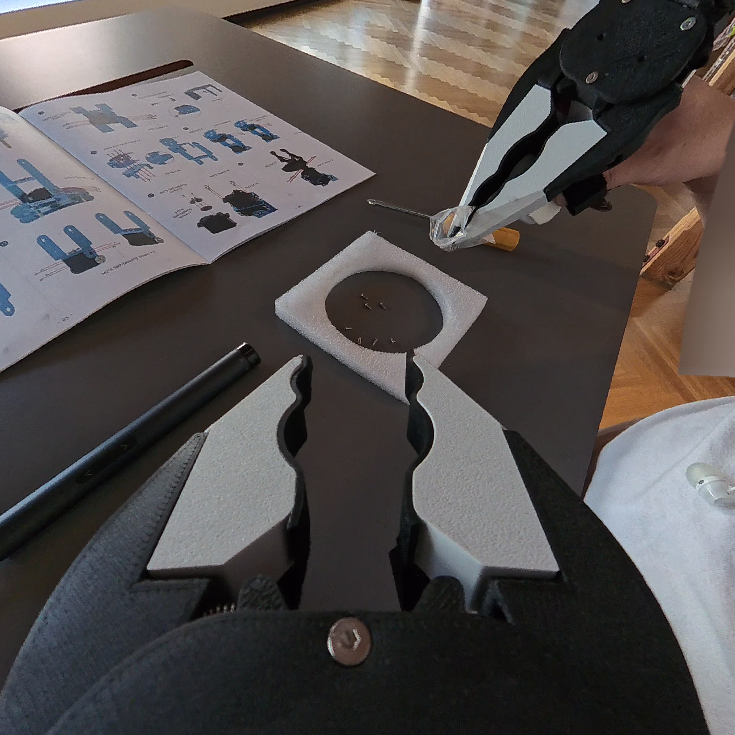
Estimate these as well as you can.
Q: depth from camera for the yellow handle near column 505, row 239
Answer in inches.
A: 13.4 in
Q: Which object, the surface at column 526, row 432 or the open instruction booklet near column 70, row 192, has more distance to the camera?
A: The open instruction booklet near column 70, row 192
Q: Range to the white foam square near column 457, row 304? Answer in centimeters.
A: 27.9 cm
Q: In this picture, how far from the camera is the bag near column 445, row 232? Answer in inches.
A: 10.4 in
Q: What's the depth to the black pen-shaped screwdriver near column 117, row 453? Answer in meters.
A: 0.179 m
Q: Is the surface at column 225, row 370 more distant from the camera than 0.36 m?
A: No
